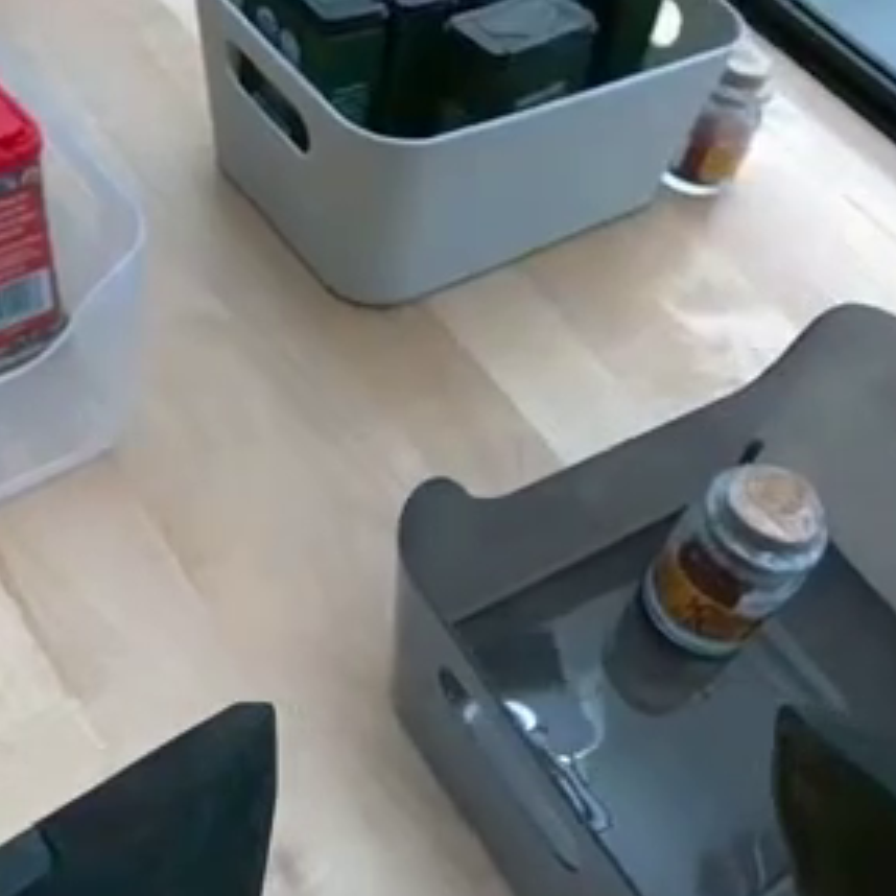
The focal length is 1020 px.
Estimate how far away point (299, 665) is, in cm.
31.5
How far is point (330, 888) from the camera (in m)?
0.280
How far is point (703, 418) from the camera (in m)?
0.330
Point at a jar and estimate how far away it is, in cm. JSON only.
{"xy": [747, 543], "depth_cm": 29.6}
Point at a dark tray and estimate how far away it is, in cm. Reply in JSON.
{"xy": [593, 734], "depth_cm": 31.8}
